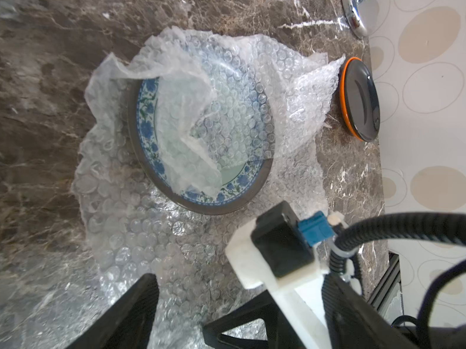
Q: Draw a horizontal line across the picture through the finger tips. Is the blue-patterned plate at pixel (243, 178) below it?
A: no
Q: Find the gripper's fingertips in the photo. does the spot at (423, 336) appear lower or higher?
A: lower
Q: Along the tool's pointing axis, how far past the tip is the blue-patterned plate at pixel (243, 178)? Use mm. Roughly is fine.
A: 128
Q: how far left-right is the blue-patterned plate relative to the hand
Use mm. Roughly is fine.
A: 6 right
